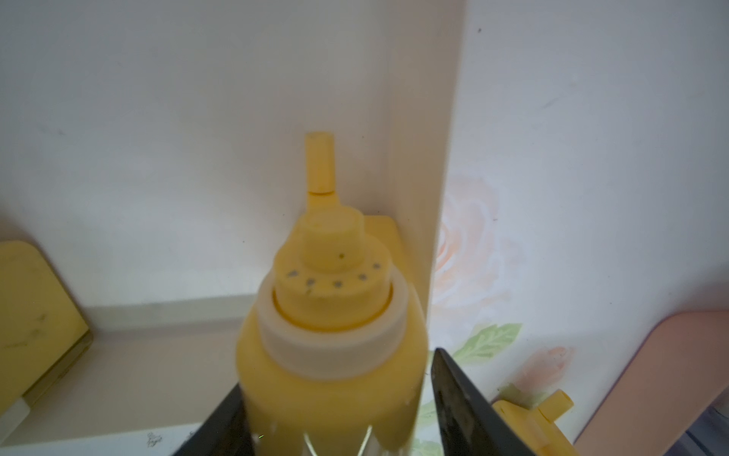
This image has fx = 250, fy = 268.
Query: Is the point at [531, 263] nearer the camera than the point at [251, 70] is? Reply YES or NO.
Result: NO
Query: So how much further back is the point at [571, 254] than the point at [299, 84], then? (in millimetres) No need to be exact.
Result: 51 mm
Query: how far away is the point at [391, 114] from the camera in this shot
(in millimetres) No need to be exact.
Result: 108 mm
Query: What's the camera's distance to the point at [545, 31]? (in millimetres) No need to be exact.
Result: 103 mm
